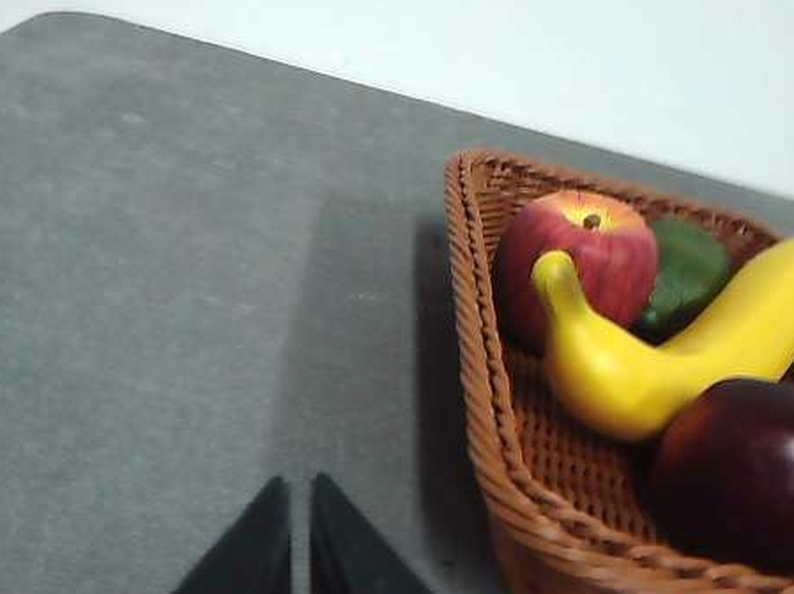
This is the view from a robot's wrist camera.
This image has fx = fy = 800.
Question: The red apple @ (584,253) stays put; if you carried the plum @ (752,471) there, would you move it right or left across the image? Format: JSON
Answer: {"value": "left"}

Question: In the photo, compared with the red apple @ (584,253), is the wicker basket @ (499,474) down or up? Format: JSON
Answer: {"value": "down"}

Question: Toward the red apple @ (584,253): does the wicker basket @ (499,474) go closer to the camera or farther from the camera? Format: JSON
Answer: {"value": "farther"}

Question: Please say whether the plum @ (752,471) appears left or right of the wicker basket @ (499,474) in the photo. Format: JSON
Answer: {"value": "right"}

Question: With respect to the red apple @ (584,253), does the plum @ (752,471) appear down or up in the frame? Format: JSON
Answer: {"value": "down"}

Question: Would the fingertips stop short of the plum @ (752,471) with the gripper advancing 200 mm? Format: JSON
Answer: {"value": false}

